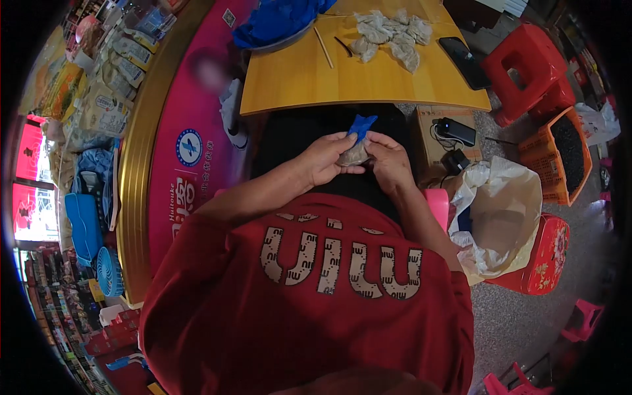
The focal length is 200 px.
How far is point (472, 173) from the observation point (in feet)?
1.357

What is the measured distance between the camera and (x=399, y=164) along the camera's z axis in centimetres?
28.8

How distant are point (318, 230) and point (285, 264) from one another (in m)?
0.050

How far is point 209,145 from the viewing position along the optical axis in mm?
480

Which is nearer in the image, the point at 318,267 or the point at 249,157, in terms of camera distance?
the point at 318,267

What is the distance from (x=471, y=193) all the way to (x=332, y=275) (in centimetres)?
44.5

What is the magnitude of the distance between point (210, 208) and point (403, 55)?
0.475 meters

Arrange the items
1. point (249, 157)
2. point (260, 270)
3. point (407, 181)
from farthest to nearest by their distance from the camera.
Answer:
point (249, 157)
point (407, 181)
point (260, 270)

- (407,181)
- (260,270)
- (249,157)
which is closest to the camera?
(260,270)

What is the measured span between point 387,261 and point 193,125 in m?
0.494

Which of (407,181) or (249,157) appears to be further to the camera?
(249,157)

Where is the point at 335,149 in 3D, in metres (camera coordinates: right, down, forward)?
(0.027, -0.060, 0.309)

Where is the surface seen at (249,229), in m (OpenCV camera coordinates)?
(-0.071, 0.043, 0.197)

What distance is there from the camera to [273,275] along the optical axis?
0.514 ft

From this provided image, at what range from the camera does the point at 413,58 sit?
1.116 ft

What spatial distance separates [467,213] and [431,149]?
390 mm

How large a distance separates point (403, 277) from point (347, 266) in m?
0.058

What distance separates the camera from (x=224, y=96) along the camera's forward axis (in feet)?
1.680

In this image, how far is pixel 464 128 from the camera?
24.38 inches

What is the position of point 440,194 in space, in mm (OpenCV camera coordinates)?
(226, 13, 326)

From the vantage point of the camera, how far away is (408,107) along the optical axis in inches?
32.91

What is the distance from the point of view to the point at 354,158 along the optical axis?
0.322m
